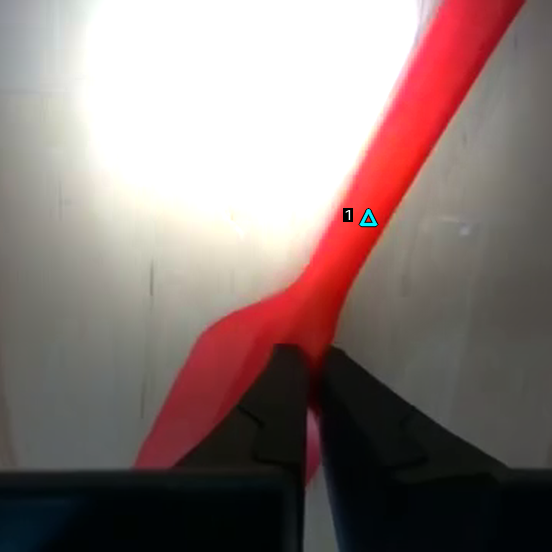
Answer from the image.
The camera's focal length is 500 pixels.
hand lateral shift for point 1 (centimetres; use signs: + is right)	0.7
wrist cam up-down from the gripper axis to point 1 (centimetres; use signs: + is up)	3.7
